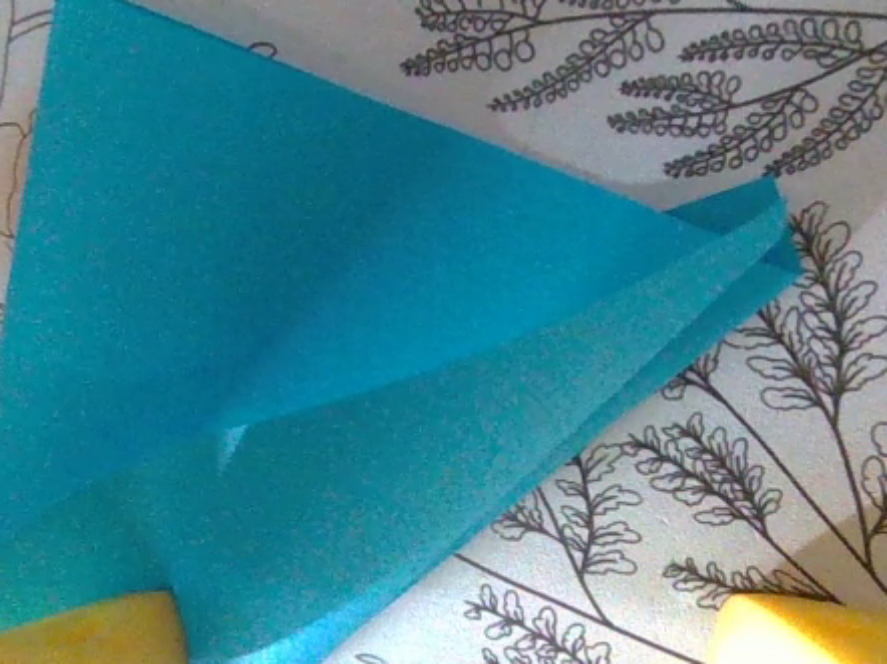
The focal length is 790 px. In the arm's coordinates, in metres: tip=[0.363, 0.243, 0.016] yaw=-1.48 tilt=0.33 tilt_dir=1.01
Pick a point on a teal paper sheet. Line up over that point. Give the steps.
Teal paper sheet: pixel (318, 323)
Where the gripper would land: (472, 601)
Offset right in the picture ~ -0.017 m
Offset up in the picture ~ 0.036 m
Picture right, in the arm's axes = (cos(yaw), sin(yaw)) = (cos(-1.48), sin(-1.48)) = (0.091, -0.996)
Picture up, in the arm's axes = (-sin(yaw), cos(yaw)) = (0.996, 0.091)
Move = offset right * picture right + offset up * picture up = -0.017 * (0.091, -0.996) + 0.036 * (0.996, 0.091) = (0.034, 0.020) m
New position = tip + move = (0.363, 0.243) + (0.034, 0.020) = (0.397, 0.263) m
Length of the move = sqrt(0.034**2 + 0.020**2) = 0.039 m
Already lined up (within 0.02 m)? 0.039 >= 0.02, so no
